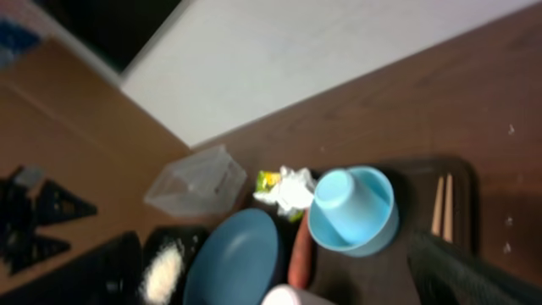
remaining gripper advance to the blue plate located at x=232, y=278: 26.3 centimetres
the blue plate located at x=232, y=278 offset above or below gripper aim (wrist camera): 32.0 centimetres down
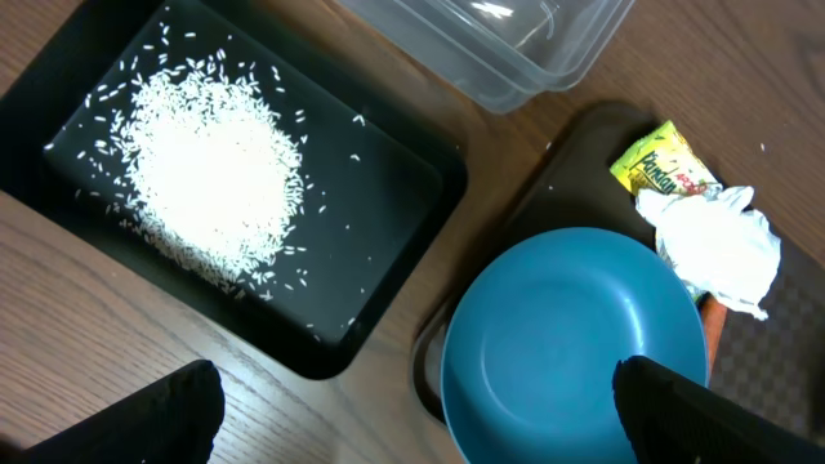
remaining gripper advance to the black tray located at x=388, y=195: 23.4 centimetres
